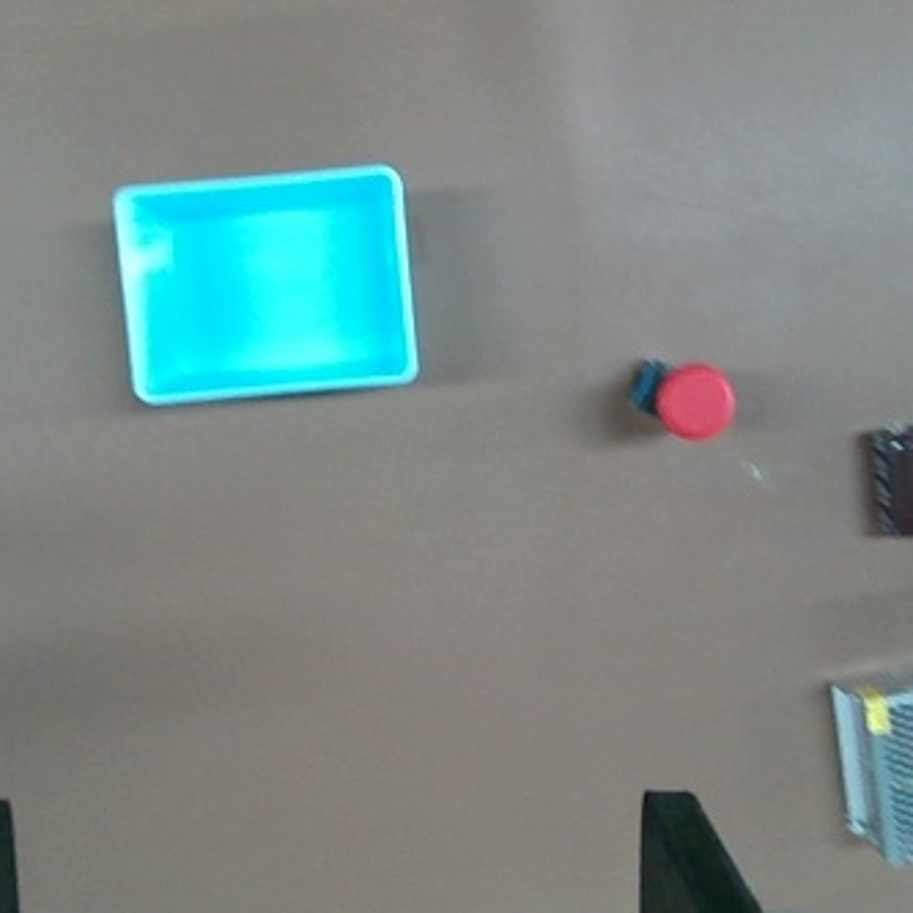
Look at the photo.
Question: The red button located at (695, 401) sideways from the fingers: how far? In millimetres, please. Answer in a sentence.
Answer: The lateral shift required before the jaws line up with the red button located at (695, 401) is 158 mm to the right.

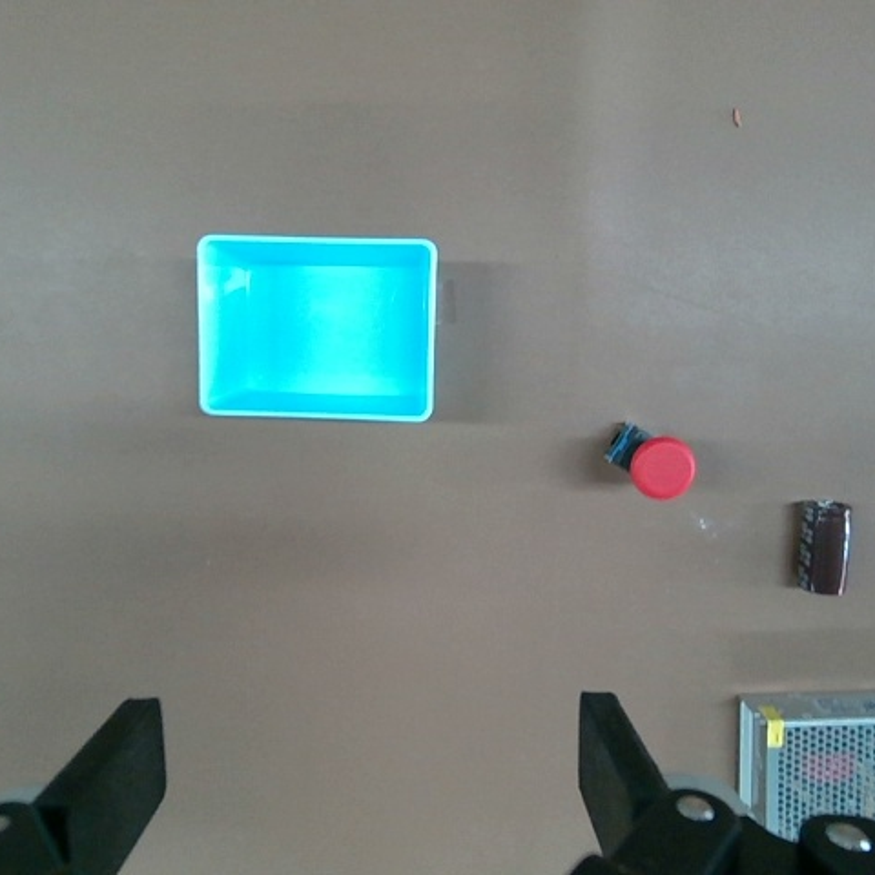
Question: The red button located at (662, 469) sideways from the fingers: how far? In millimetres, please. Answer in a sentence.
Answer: The lateral shift required before the jaws line up with the red button located at (662, 469) is 155 mm to the right.

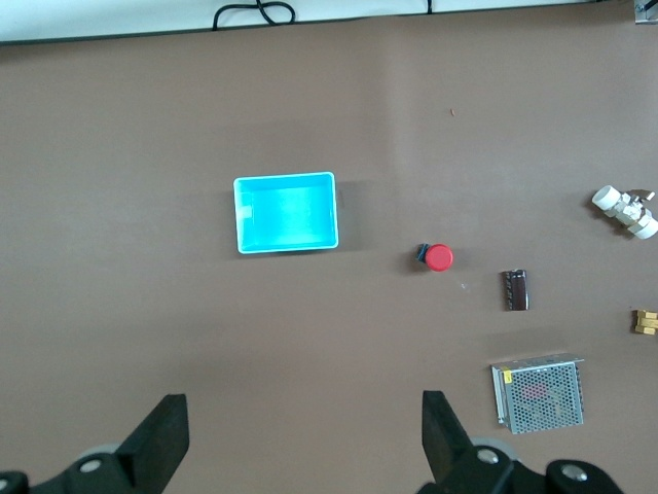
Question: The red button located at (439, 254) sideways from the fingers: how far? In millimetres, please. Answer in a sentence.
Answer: The lateral shift required before the jaws line up with the red button located at (439, 254) is 160 mm to the right.

